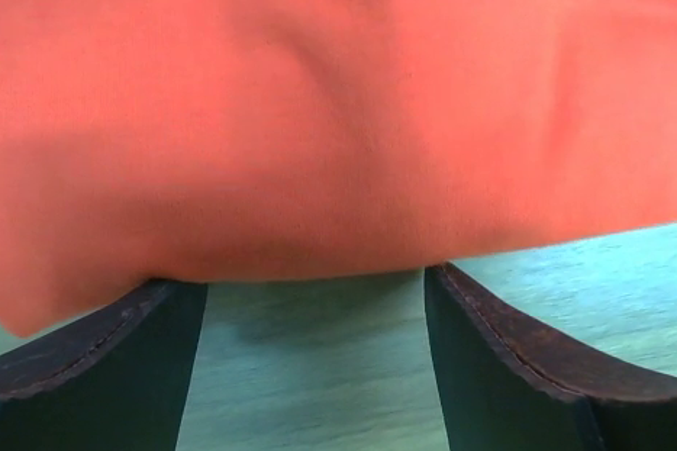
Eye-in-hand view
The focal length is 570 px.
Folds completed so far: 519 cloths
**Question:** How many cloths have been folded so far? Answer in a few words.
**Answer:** 519 cloths

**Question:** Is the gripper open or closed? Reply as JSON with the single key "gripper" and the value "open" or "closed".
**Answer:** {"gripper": "open"}

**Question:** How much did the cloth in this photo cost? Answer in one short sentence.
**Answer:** I can't tell the cloth's price from a photo.

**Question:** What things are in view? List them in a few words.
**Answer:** Orange-red fabric, two dark gripper fingers, greenish wood-grain surface

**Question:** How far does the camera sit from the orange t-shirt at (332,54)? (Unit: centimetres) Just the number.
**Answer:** 13.4

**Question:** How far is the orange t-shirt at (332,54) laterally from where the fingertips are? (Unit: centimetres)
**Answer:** 0.5 right

